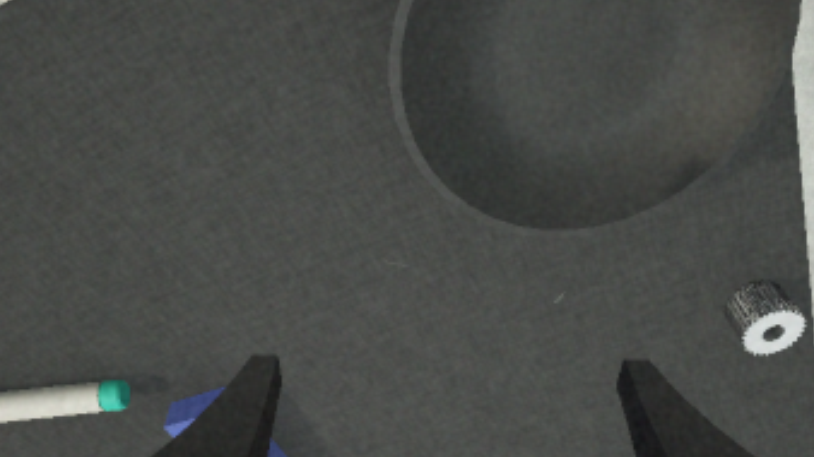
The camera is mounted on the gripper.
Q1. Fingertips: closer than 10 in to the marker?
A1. Yes

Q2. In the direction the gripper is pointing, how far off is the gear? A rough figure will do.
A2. 3 in

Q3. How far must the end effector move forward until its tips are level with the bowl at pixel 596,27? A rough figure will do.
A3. 4 in

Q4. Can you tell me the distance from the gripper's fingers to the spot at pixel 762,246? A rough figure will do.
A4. 7 in

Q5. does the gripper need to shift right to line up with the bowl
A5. Yes

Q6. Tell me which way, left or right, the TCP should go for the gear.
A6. Right

